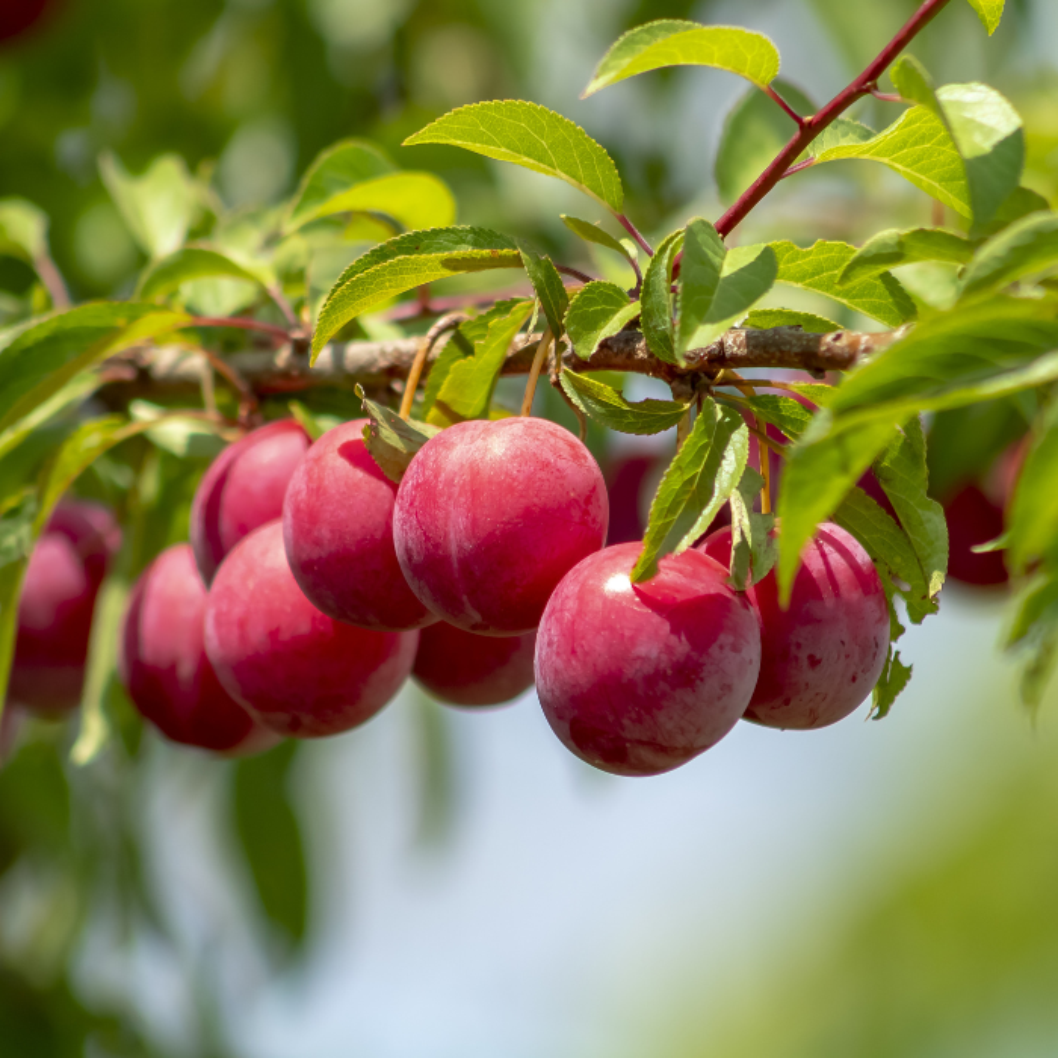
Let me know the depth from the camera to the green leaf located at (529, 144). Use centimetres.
roughly 31.2cm
